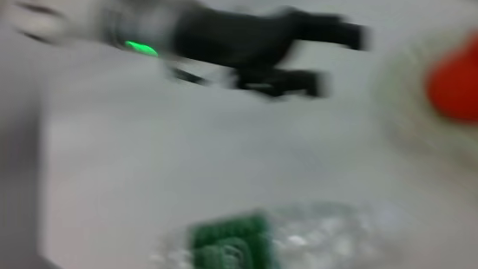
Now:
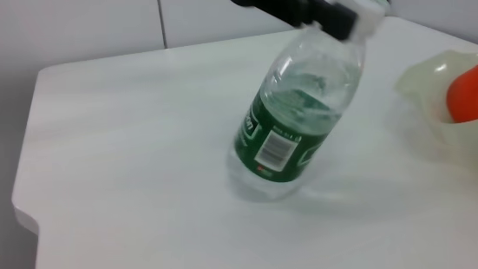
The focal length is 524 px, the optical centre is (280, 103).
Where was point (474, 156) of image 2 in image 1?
[452, 151]
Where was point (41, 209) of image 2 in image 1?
[73, 263]
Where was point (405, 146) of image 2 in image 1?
[390, 138]
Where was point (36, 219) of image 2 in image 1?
out of view
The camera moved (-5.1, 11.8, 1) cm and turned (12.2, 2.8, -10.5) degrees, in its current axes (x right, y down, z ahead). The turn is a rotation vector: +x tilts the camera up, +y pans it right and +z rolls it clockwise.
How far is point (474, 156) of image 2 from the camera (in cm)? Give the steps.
In image 1: (452, 151)
Lens distortion: small
Corrected for the turn = (452, 151) rotated by (-12.2, -2.8, 10.5) degrees = (409, 295)
Shift in y = 295 − 156 = 139 px
Pixels from centre = 295 − 103 = 192 px
Depth = (focal length × move down − pixels from centre × move ahead) / shift = (524 × 11.8 − 192 × 1) / 139 = (6183.2 − 192) / 139 = 5991.2 / 139 = 43.1 cm
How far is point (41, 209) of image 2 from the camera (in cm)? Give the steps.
In image 1: (73, 263)
Lens distortion: small
Corrected for the turn = (73, 263) rotated by (-12.2, -2.8, 10.5) degrees = (-17, 351)
Shift in y = 351 − 209 = 142 px
Pixels from centre = 351 − 103 = 248 px
Depth = (focal length × move down − pixels from centre × move ahead) / shift = (524 × 11.8 − 248 × 1) / 142 = (6183.2 − 248) / 142 = 5935.2 / 142 = 41.8 cm
